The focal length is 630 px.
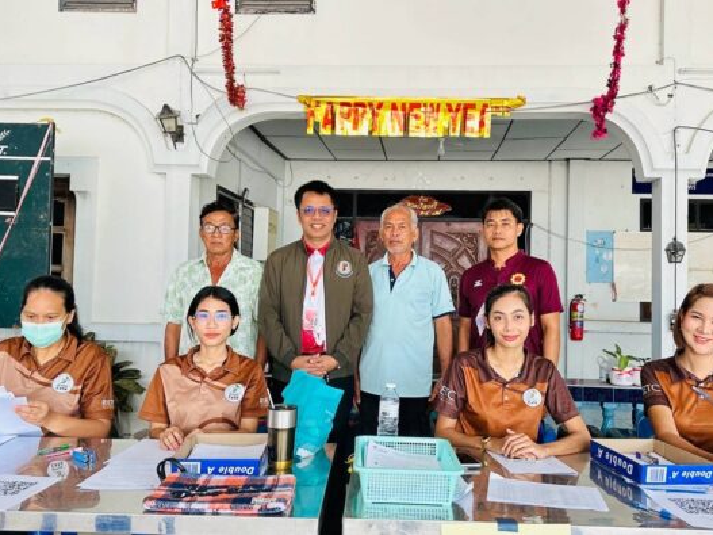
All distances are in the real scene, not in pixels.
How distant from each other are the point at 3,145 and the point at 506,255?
3404 mm

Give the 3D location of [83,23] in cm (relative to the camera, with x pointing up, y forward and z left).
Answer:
(172, 454, 193)

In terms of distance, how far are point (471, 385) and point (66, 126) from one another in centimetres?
371

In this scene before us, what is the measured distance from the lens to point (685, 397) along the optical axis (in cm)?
216

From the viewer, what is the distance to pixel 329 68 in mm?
4330

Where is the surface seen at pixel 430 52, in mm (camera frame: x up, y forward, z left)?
(1486, 4308, -516)

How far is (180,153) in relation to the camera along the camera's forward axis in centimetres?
436

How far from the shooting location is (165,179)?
444 centimetres

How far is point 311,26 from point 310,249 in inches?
84.6

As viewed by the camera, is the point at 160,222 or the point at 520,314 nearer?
the point at 520,314

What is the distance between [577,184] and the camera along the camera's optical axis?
671 cm

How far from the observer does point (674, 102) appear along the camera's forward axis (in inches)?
163

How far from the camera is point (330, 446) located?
6.77ft

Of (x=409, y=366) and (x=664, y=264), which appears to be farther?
(x=664, y=264)

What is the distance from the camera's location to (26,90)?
4.51 meters

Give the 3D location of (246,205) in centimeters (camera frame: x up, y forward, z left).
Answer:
(61, 616, 106)

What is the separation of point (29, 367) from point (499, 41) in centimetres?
349

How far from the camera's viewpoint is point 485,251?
7.08 metres

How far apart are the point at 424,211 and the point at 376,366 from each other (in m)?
4.34

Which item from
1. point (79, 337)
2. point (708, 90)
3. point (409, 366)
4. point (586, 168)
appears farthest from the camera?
point (586, 168)

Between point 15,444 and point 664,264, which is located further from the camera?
point 664,264

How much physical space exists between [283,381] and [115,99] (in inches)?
104

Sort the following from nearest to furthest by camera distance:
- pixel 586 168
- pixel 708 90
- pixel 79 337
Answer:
pixel 79 337 < pixel 708 90 < pixel 586 168
